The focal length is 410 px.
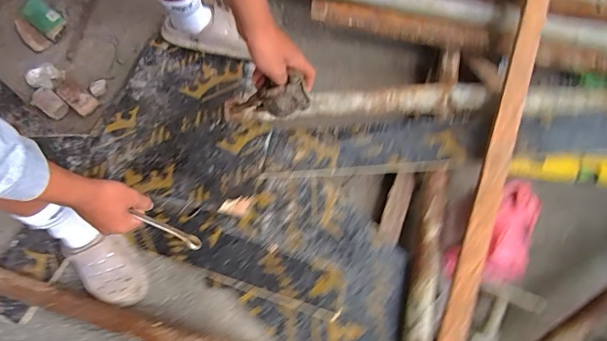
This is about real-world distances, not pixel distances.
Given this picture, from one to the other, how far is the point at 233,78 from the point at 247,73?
0.041 m

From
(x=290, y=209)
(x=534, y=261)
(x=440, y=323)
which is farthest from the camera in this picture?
(x=534, y=261)

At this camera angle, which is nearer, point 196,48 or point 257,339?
point 257,339

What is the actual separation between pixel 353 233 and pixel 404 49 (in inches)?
19.14

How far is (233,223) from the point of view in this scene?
2.918 ft

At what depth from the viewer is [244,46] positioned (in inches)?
39.28

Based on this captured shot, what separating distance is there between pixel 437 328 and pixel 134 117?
769 mm

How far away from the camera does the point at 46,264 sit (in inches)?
34.54

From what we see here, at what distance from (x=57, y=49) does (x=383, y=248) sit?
0.944 metres

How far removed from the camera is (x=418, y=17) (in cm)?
91.7

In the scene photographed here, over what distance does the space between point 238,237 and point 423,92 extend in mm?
498

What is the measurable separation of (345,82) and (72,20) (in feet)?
2.417

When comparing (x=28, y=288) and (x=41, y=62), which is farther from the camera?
(x=41, y=62)

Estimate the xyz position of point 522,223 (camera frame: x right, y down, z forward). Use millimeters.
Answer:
(476, 116, 886)

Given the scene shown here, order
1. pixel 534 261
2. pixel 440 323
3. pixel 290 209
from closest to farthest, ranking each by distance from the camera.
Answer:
pixel 440 323, pixel 290 209, pixel 534 261

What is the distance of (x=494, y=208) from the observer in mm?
784

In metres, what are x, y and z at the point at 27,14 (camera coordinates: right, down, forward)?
(-0.720, -0.407, 1.064)

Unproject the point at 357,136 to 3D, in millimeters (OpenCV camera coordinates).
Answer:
(120, -76, 910)

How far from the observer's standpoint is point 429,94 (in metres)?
0.858

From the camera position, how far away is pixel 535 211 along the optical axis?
898 mm

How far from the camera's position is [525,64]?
0.793 meters

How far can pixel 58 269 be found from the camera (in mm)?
873

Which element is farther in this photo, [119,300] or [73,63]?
[73,63]
